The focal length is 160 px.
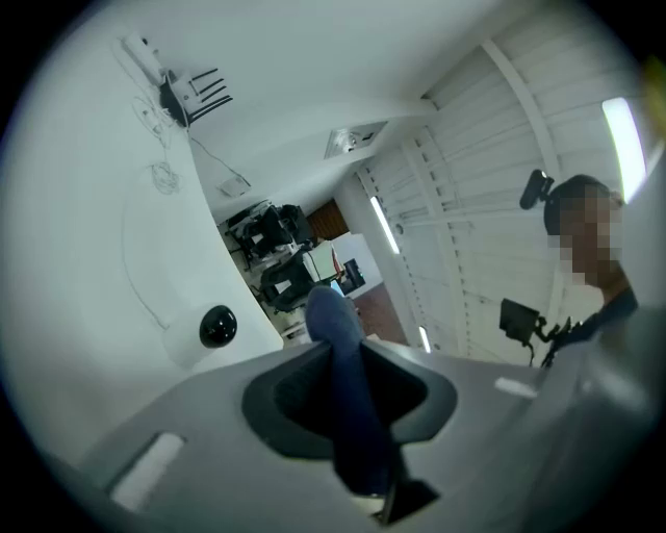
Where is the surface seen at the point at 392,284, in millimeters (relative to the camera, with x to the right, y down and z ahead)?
(1447, 539, 4136)

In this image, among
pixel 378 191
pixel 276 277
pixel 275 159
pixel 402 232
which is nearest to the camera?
pixel 275 159

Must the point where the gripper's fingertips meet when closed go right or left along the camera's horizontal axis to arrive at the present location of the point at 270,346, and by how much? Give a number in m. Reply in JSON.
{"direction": "left", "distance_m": 0.225}

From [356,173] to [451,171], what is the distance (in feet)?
7.419

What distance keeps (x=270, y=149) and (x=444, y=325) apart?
4.302 metres

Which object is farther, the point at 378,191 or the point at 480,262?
the point at 378,191

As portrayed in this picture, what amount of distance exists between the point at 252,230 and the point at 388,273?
131.78 inches

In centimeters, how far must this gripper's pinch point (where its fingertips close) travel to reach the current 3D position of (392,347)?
3.2

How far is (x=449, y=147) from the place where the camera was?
4.393 feet

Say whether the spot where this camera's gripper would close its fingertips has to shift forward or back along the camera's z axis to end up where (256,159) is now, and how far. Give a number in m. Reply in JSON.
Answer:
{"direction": "forward", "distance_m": 0.831}

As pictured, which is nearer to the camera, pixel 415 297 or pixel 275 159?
pixel 275 159

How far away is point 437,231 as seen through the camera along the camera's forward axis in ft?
6.504

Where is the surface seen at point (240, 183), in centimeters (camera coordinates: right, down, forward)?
(-82.1, -67.8, 110.2)

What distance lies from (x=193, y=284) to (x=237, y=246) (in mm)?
2223

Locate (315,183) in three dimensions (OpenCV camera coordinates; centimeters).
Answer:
(-44.0, -151.0, 271.4)

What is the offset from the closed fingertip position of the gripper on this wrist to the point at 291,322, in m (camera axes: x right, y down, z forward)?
(-0.884, 1.002, 2.624)

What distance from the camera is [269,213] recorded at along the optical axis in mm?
1719

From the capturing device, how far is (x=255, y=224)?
185.0 cm

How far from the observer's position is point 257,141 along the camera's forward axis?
771 millimetres

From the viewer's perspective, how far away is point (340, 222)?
507.8cm

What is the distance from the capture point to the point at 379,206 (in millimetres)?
2662

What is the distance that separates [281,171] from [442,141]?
6.035 feet

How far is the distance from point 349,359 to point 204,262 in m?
0.426

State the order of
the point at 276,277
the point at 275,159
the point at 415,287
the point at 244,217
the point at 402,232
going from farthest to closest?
1. the point at 415,287
2. the point at 402,232
3. the point at 244,217
4. the point at 276,277
5. the point at 275,159

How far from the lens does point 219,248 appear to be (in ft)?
1.398

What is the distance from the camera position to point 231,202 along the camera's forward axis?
1321 millimetres
